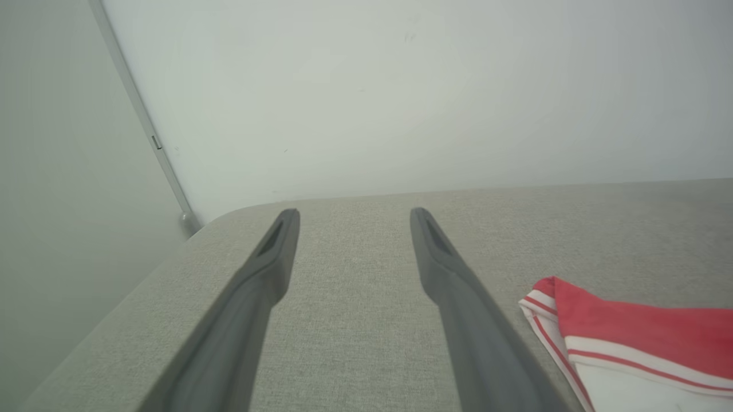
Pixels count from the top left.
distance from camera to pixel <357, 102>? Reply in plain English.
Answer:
The depth is 0.634 m.
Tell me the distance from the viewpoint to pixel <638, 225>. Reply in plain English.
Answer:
The camera is 0.325 m from pixel <638, 225>.
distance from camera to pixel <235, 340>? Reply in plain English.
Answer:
About 0.062 m.
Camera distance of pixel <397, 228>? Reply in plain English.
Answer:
Roughly 0.392 m from the viewpoint.
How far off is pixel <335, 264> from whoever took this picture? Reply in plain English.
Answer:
About 0.337 m.
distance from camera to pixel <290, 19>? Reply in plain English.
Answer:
I'd estimate 0.577 m.
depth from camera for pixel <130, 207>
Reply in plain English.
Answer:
It's 0.664 m away.
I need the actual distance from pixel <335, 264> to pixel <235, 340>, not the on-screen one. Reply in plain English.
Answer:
Somewhere around 0.280 m.
